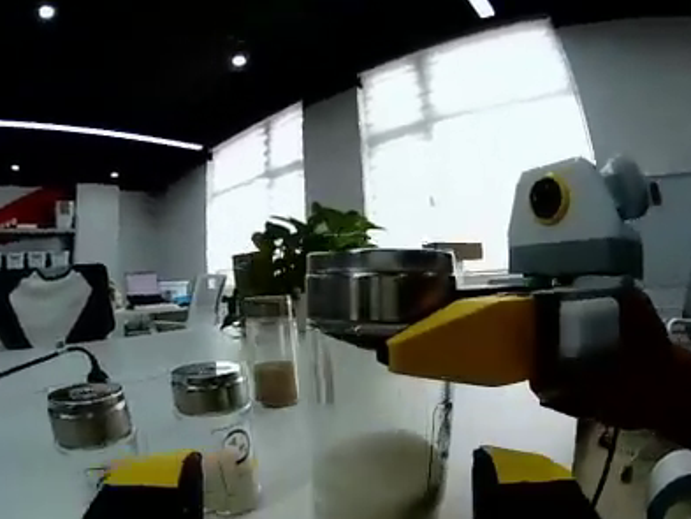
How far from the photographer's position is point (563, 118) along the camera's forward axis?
6.371ft

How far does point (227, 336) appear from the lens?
3.254 feet

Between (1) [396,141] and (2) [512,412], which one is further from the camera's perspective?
(1) [396,141]

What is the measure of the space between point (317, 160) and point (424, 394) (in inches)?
127.05

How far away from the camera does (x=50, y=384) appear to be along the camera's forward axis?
422mm

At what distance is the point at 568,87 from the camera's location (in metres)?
1.900

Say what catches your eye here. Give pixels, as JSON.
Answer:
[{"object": "potted plant", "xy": [303, 245]}]

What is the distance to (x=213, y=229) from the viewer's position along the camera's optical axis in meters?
4.214

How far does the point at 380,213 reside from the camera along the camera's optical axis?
9.230 ft

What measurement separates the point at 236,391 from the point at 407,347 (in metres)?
0.133

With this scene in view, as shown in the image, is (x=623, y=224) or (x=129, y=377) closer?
(x=623, y=224)

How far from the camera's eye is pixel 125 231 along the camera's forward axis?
4602 mm

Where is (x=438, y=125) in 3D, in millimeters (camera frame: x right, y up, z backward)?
(671, 977, -2509)

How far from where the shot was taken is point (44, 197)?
145.28 inches

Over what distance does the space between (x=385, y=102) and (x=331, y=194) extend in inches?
35.12

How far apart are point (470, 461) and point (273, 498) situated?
5.50 inches

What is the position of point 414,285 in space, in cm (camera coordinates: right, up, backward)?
(2.0, -0.8, -10.9)
